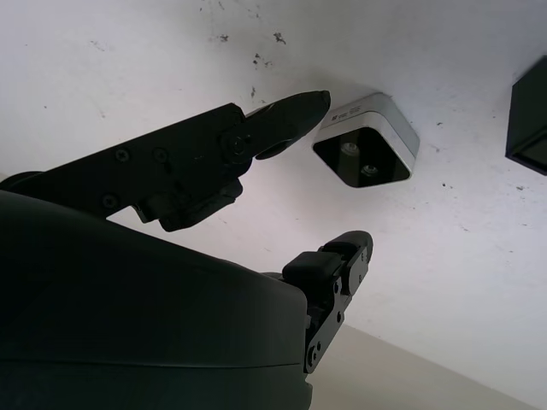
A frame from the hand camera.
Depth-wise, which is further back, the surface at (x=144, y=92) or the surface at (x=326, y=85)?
surface at (x=144, y=92)
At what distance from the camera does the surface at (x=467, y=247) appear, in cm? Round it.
24
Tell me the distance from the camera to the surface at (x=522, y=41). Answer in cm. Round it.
12
